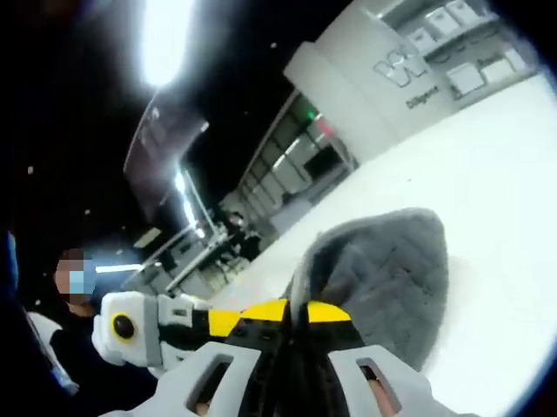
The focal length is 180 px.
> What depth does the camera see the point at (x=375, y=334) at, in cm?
9.1 cm
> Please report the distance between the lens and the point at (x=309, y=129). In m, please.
3.422 m
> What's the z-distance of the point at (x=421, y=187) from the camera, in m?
0.239 m
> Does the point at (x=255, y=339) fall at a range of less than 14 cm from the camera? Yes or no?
yes
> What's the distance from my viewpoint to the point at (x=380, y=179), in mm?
451 mm
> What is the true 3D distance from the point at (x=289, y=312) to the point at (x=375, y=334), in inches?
2.3 in
